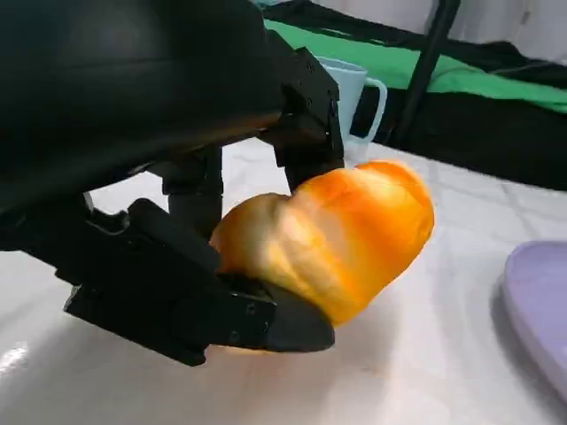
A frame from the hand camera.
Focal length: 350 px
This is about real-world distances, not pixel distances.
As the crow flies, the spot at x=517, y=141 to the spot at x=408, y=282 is 34.4 centimeters.
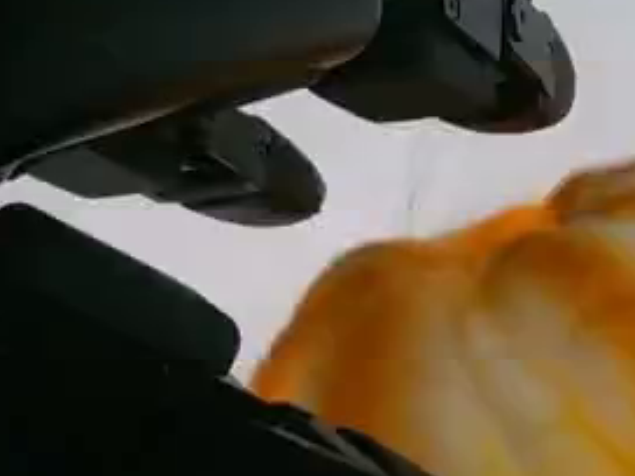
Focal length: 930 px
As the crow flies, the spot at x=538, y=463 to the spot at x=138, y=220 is 29.3 centimeters.
